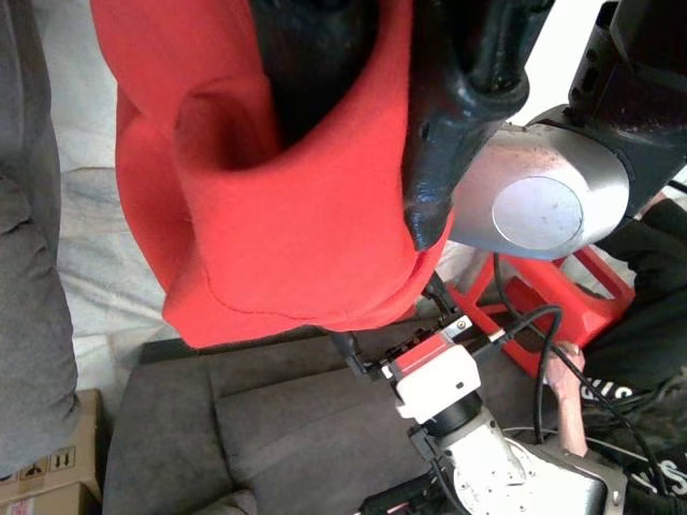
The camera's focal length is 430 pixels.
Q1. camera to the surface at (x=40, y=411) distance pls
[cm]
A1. ~35.2 centimetres.

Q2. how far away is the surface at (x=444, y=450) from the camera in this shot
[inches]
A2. ~10.7 inches.

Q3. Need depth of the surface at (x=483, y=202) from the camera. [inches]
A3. ~11.1 inches.

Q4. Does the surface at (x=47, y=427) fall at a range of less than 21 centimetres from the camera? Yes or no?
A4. No.

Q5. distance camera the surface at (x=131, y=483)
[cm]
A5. ~81.3 centimetres.

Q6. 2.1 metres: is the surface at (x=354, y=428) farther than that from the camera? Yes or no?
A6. No.

